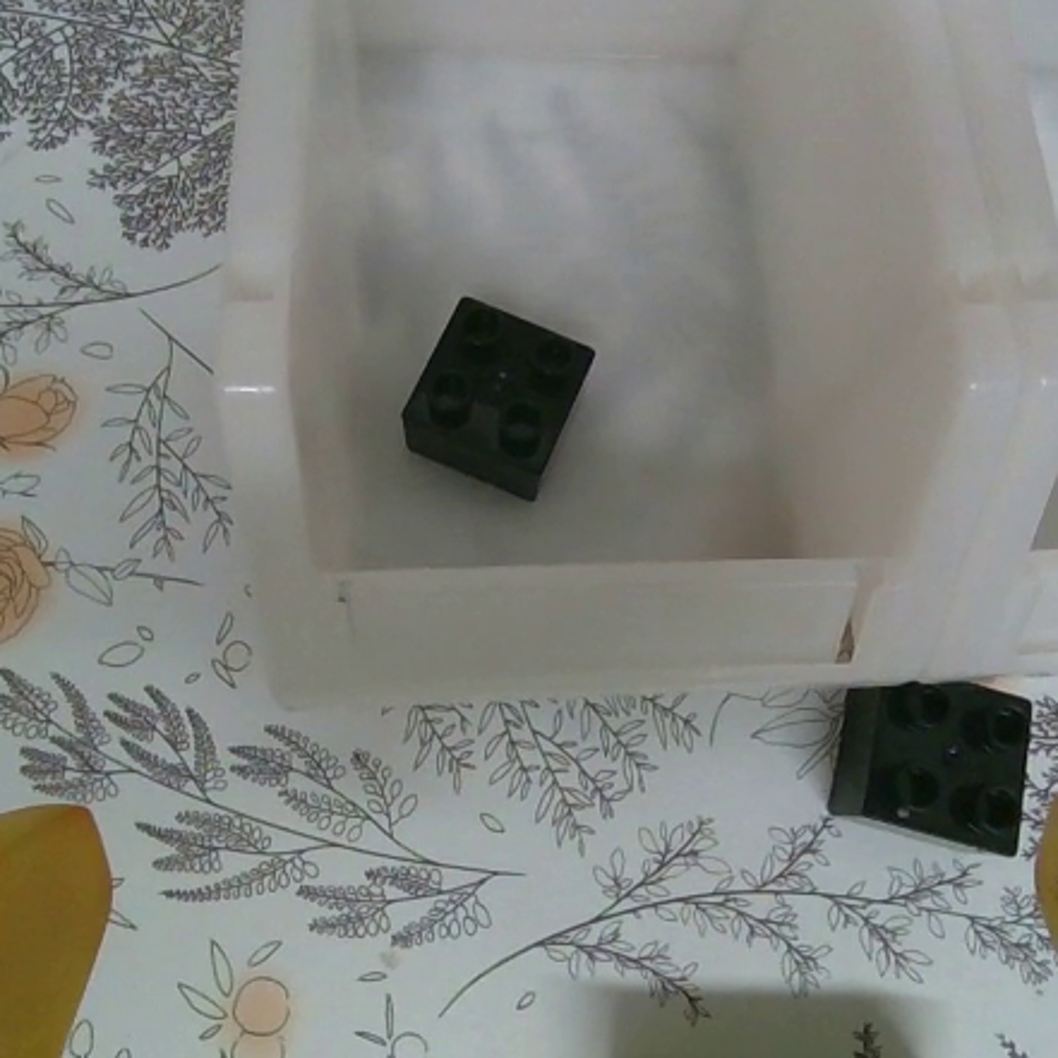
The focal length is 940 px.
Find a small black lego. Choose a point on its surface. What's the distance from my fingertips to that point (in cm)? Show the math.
Where the fingertips would meet: pixel (570, 844), depth ≈ 9.4 cm
Small black lego: pixel (500, 387), depth ≈ 19.7 cm
Forward = object depth - fingertip depth = 19.7 - 9.4 = 10.3 cm
Right of the fingertips ≈ -1.3 cm
Down from the fingertips ≈ -5.9 cm
Distance = sqrt(forward^2 + right^2 + down^2) = sqrt(10.3^2 + (-1.3)^2 + (-5.9)^2) = 11.9 cm
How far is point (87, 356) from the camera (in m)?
0.213
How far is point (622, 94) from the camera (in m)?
0.245
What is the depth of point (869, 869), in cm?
19.5
